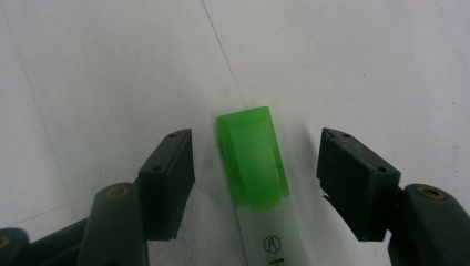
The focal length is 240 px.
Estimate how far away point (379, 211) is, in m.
0.068
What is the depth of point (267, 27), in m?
0.120
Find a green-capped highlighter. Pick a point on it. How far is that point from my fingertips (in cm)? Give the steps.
Where the fingertips would meet: at (253, 146), depth ≈ 11.2 cm
Green-capped highlighter: at (247, 135), depth ≈ 10.1 cm
Forward = object depth − fingertip depth = 10.1 − 11.2 = -1.1 cm
Right of the fingertips ≈ -0.3 cm
Down from the fingertips ≈ -0.5 cm
Total distance = √(forward² + right² + down²) = √((-1.1)² + (-0.3)² + (-0.5)²) = 1.2 cm
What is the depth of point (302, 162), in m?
0.116
